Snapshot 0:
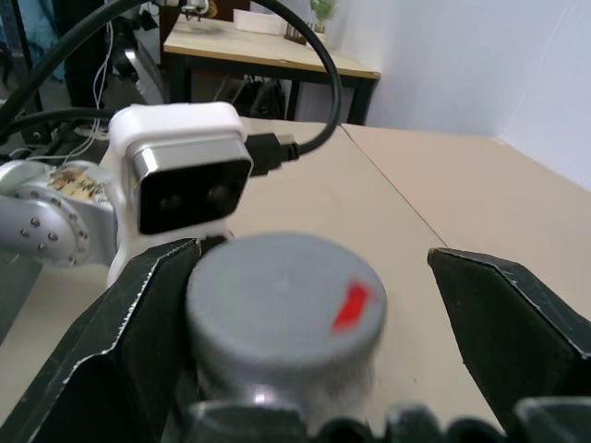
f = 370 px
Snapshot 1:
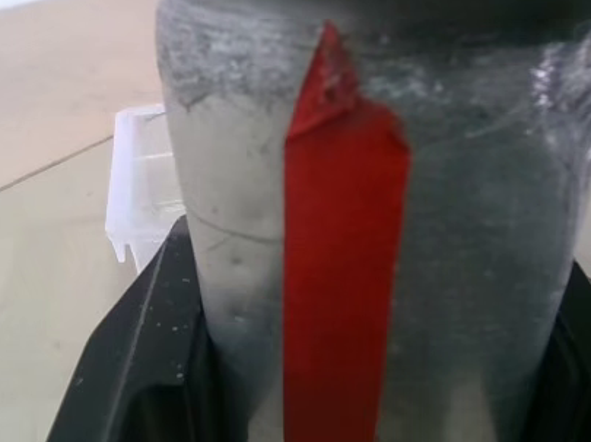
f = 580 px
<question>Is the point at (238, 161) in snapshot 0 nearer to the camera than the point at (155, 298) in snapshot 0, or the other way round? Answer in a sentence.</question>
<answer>Between the point at (155, 298) in snapshot 0 and the point at (238, 161) in snapshot 0, the one that comes first in depth is the point at (155, 298) in snapshot 0.</answer>
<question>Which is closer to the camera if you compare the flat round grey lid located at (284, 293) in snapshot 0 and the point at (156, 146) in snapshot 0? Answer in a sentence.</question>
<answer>Of the flat round grey lid located at (284, 293) in snapshot 0 and the point at (156, 146) in snapshot 0, nearest the camera position is the flat round grey lid located at (284, 293) in snapshot 0.</answer>
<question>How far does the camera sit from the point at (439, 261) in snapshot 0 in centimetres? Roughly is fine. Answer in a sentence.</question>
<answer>The z-distance from the camera to the point at (439, 261) in snapshot 0 is 10 cm.</answer>
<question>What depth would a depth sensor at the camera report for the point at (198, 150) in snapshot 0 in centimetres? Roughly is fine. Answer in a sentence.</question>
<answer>The camera sees the point at (198, 150) in snapshot 0 at a depth of 12 cm.</answer>
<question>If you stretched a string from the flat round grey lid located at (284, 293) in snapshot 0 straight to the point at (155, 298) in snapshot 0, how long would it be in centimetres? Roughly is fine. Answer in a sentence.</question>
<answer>A straight line from the flat round grey lid located at (284, 293) in snapshot 0 to the point at (155, 298) in snapshot 0 would be 3 cm long.</answer>
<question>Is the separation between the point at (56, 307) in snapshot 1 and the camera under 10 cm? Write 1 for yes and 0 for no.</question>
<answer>0</answer>
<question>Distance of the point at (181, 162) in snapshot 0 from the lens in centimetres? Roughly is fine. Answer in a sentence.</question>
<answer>The distance between the camera and the point at (181, 162) in snapshot 0 comes out to 12 cm.</answer>
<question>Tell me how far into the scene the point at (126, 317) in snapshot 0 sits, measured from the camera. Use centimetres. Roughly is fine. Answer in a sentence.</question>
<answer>The point at (126, 317) in snapshot 0 sits 6 cm from the camera.</answer>
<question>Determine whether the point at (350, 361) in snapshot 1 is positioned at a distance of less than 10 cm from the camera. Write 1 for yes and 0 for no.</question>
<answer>1</answer>
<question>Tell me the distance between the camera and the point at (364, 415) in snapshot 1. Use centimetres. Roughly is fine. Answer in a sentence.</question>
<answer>Along the camera's viewing axis, the point at (364, 415) in snapshot 1 is 6 cm out.</answer>
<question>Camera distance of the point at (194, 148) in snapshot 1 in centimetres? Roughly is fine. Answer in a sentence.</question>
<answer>The point at (194, 148) in snapshot 1 lies at roughly 6 cm from the camera.</answer>
